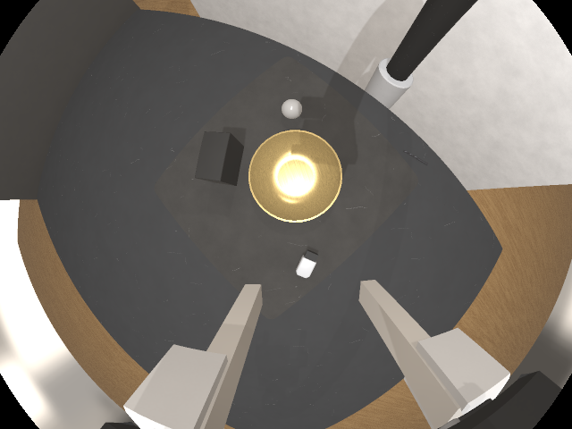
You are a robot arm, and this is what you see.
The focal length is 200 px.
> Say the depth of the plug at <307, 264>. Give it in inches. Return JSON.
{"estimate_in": 14.5}
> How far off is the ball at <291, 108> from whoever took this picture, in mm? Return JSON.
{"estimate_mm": 338}
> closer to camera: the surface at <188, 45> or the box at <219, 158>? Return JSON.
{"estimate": "box at <219, 158>"}
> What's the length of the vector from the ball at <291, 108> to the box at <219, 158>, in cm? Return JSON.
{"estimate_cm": 16.0}
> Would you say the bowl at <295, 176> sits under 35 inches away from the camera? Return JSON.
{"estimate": true}
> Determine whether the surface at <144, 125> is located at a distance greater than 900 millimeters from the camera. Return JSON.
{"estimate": false}
